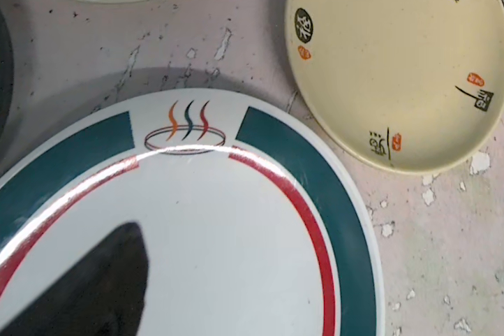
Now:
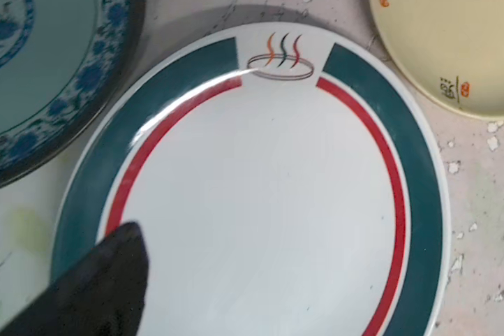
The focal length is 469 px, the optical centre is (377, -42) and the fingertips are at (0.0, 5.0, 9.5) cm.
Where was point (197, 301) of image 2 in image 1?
out of view
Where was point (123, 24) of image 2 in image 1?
out of view
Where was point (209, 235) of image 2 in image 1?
out of view
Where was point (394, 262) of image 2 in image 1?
out of view
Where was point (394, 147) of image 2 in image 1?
[320, 217]
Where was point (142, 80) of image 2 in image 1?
[9, 175]
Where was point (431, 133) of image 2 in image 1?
[360, 195]
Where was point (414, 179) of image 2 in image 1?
[342, 252]
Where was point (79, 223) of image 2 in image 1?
out of view
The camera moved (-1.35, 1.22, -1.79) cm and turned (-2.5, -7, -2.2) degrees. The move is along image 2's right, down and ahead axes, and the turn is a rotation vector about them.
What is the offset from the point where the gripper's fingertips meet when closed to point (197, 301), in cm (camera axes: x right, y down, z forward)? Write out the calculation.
In image 1: out of view, so can't triangulate
Estimated depth: about 21.6 cm
Right of the camera: about -8.3 cm
Down from the camera: about 14.7 cm
From the fingertips = (right, down, depth) - fingertips = (-8.3, 14.7, 21.6) - (0.0, 5.0, 9.5) = (-8.3, 9.7, 12.1) cm
Between the fingers? no
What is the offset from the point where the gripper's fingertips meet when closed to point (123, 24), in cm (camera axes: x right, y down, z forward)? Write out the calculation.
In image 1: out of view, so can't triangulate
Estimated depth: about 22.7 cm
Right of the camera: about -12.3 cm
Down from the camera: about 2.9 cm
From the fingertips = (right, down, depth) - fingertips = (-12.3, 2.9, 22.7) - (0.0, 5.0, 9.5) = (-12.3, -2.1, 13.2) cm
Between the fingers? no
